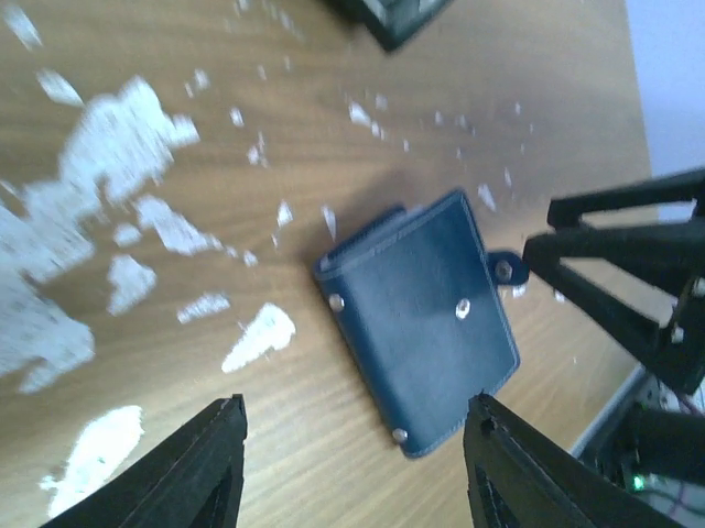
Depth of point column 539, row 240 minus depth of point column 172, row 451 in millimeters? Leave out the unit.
121
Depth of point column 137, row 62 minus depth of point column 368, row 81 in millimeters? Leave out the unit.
-74
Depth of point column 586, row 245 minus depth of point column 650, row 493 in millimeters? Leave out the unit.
-230
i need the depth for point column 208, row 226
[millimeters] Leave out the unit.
158
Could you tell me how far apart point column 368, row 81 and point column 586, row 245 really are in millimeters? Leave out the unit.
130
